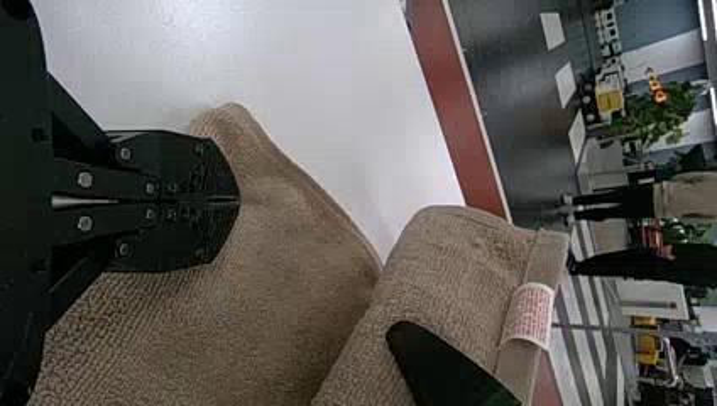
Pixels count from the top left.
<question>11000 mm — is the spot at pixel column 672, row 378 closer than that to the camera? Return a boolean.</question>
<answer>true</answer>
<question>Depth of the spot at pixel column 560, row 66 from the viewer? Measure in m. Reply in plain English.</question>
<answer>The range from the camera to the spot at pixel column 560, row 66 is 6.131 m.</answer>
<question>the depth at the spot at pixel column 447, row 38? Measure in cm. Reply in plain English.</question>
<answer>Seen from the camera, the spot at pixel column 447, row 38 lies at a depth of 257.1 cm.</answer>
